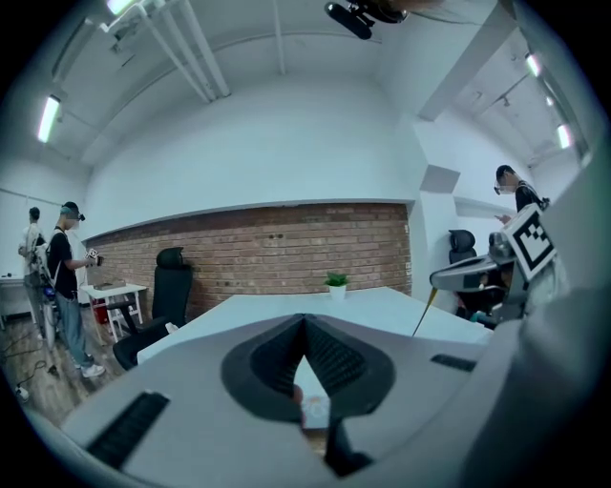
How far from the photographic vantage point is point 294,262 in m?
1.057

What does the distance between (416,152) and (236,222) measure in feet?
4.956

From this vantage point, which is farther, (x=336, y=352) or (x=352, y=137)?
(x=352, y=137)

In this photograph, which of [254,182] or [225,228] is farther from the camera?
[225,228]

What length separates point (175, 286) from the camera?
85.2 centimetres

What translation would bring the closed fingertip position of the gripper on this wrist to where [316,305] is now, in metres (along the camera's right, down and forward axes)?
(0.054, 0.307, 0.689)

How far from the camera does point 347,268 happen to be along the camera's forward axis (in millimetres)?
1053

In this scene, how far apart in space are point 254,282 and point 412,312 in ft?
3.353

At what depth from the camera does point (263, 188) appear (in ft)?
3.137

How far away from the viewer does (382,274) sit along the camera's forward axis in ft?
3.437

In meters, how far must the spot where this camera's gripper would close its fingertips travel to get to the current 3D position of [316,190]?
0.947

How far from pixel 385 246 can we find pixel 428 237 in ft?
1.097

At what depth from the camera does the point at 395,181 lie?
3.164ft

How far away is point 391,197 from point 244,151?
3.909 feet

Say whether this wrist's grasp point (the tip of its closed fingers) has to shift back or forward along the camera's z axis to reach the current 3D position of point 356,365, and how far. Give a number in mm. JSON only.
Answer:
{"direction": "back", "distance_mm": 62}

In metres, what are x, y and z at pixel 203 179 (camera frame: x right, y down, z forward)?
(-0.824, -0.521, 0.966)

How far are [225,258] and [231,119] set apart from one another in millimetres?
1284

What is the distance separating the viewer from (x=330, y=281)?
2.839 ft

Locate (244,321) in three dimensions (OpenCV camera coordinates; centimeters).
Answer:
(-28.5, 36.6, 59.7)

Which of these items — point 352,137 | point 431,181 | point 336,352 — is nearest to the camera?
point 336,352

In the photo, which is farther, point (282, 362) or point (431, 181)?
point (431, 181)

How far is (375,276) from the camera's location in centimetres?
104.6

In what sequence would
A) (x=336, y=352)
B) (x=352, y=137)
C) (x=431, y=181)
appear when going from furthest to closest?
(x=352, y=137) → (x=431, y=181) → (x=336, y=352)

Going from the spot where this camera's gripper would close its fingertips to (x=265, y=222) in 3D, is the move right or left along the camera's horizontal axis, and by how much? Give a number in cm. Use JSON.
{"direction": "left", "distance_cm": 31.5}

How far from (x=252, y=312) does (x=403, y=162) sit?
5.097 ft

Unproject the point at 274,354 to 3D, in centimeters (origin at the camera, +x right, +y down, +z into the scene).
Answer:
(-1.7, 5.8, 6.4)

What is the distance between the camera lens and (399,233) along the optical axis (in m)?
1.072
